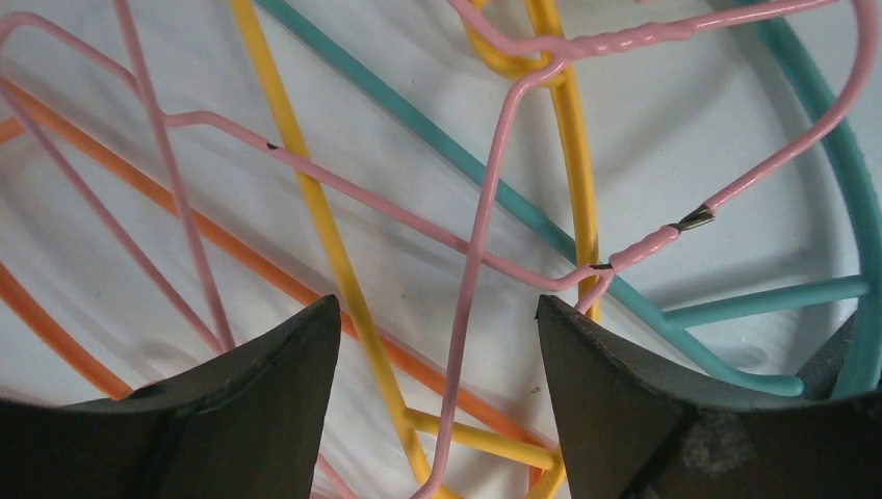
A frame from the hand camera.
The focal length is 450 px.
From the camera's view, is my hand to the left of the orange bar @ (208, 234)?
a. No b. Yes
Answer:
a.
quick one: does the yellow bar @ (312, 207) have to move left or right to line up with the gripper?
a. left b. right
Answer:
b.
Would a 6.5 centimetres advance along the gripper axis move the fingertips beyond the level of the yellow bar @ (312, 207)?
a. Yes b. No
Answer:
a.
Would the fingertips end up beyond the orange bar @ (208, 234) if the gripper moved forward exactly 3 centimetres?
a. No b. Yes
Answer:
a.
